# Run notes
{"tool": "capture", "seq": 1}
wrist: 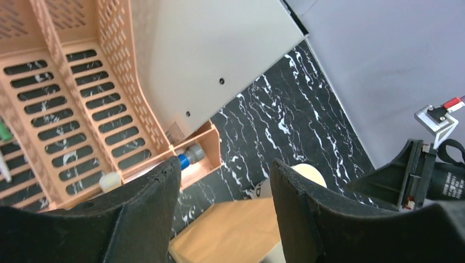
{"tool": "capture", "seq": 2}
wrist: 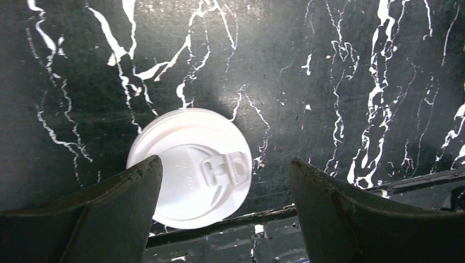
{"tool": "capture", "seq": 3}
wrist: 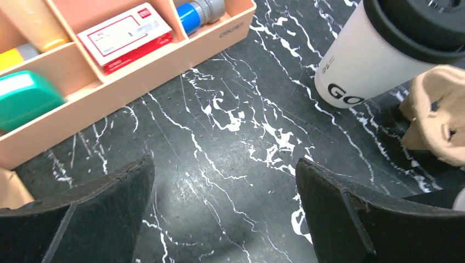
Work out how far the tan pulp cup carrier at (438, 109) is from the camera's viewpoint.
26.9 centimeters

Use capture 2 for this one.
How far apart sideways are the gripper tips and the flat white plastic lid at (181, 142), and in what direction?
2.8 centimeters to the left

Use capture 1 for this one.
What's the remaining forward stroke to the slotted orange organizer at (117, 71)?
26.5 centimeters

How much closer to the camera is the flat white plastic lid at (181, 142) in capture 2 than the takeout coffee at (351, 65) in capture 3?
4.6 centimeters

